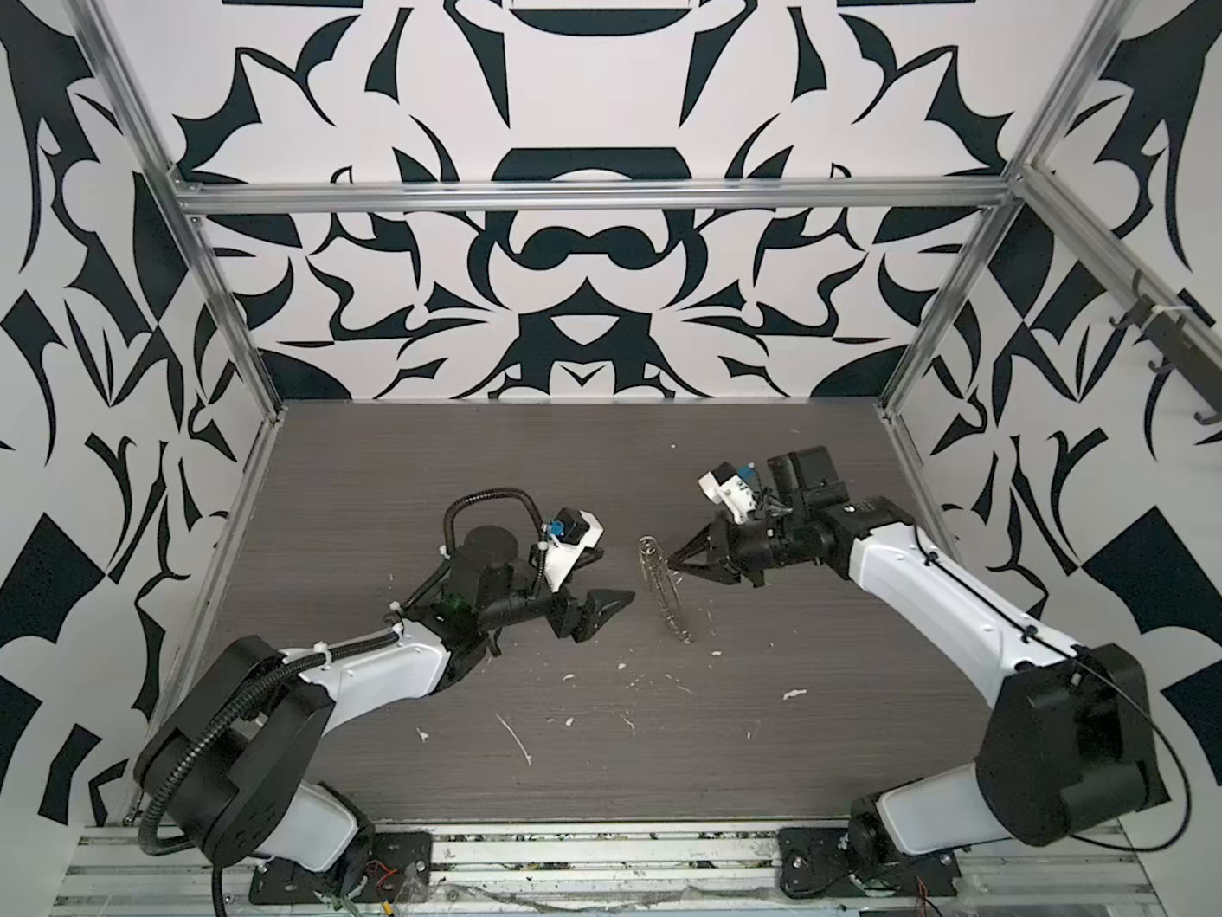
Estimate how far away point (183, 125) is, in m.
0.881
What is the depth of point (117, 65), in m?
0.803
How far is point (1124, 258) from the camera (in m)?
0.758
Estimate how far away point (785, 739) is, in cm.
85.3
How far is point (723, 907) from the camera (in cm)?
73.1
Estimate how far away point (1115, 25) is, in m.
0.774
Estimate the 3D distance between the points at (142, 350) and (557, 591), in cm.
66.5
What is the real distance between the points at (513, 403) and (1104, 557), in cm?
91.3
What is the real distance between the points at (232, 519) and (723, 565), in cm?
84.1
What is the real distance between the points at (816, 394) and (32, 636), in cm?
125.0
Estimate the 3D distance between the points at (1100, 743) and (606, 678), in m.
0.544
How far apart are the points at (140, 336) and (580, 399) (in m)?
0.715
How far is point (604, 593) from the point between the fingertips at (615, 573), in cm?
7.0
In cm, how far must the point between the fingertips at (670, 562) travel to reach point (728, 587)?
7.7
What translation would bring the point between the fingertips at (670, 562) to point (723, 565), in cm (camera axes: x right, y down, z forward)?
4.2, -0.9, -9.3
